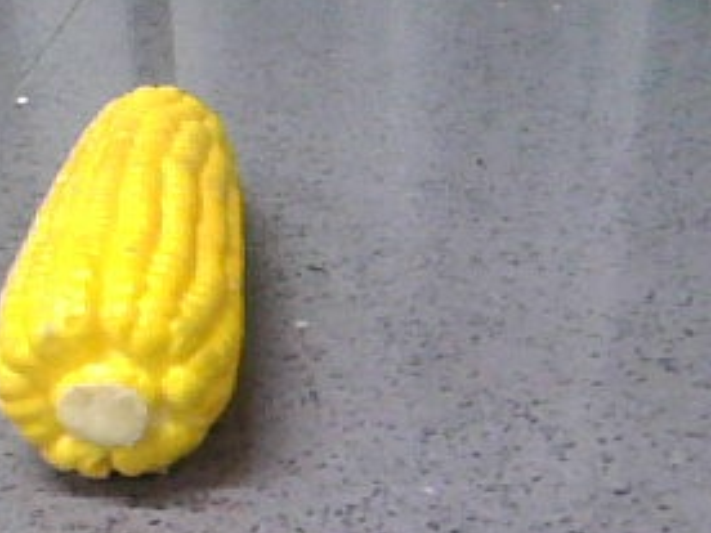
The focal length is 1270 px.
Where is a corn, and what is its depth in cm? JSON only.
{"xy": [114, 346], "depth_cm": 24.0}
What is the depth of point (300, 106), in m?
0.478
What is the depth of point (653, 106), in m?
0.461
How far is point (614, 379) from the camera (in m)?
0.293
